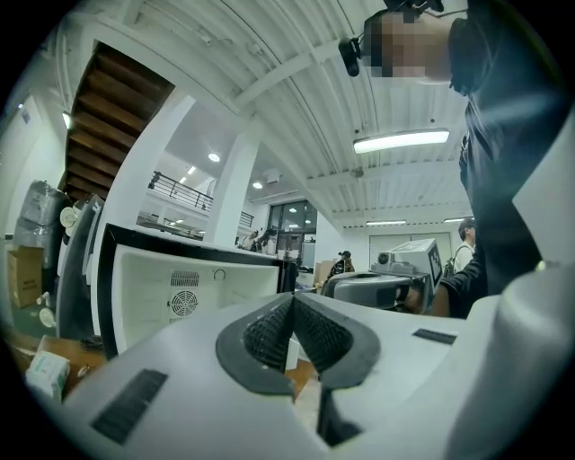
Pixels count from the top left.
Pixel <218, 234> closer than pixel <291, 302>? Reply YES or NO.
NO
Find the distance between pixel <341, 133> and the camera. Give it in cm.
The z-distance from the camera to pixel <341, 133> is 156.5 centimetres.
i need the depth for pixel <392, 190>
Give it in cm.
Pixel <392, 190> sits 256.9 centimetres from the camera.
